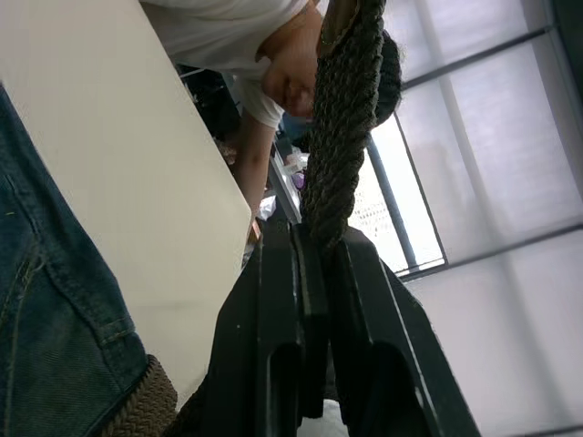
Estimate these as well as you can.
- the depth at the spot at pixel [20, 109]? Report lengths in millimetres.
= 225
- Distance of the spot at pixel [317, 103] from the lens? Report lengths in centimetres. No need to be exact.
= 9
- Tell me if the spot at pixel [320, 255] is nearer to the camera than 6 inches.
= Yep
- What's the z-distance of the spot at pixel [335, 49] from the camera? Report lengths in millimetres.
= 82
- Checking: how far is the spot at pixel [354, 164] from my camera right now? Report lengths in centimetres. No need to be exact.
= 7
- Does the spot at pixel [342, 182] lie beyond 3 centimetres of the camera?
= Yep
